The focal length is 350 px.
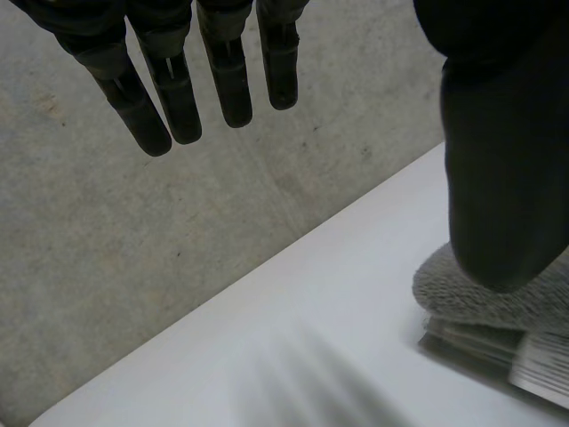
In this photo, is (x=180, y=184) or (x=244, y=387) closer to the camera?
(x=244, y=387)

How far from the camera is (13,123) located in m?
0.53

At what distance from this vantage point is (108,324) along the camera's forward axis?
1.929ft

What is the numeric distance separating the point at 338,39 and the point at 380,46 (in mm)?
99

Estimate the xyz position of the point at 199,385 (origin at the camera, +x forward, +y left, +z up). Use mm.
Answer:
(391, 97, -191)

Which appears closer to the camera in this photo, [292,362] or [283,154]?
[292,362]

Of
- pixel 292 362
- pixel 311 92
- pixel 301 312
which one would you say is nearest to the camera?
pixel 292 362

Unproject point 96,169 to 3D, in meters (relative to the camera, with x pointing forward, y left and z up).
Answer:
(0.566, 0.308, 0.077)

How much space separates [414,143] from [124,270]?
25.08 inches

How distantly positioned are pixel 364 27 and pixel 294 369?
668mm

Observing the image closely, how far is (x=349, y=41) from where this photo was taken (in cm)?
69.7

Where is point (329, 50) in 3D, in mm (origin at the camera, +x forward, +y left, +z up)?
(685, -87, 328)

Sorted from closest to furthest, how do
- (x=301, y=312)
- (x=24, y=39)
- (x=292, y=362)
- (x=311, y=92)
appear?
1. (x=292, y=362)
2. (x=301, y=312)
3. (x=24, y=39)
4. (x=311, y=92)

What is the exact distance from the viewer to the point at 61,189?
55.3 centimetres

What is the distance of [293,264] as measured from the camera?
581 mm

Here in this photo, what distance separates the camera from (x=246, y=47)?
2.078 feet

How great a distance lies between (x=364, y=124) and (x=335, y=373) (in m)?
0.55

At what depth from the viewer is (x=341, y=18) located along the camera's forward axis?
688 mm

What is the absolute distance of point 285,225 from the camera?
2.231ft

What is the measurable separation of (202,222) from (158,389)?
0.28 meters

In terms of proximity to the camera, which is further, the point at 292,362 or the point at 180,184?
the point at 180,184

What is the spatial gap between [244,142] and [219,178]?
0.267 ft

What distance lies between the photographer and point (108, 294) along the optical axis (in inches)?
23.04
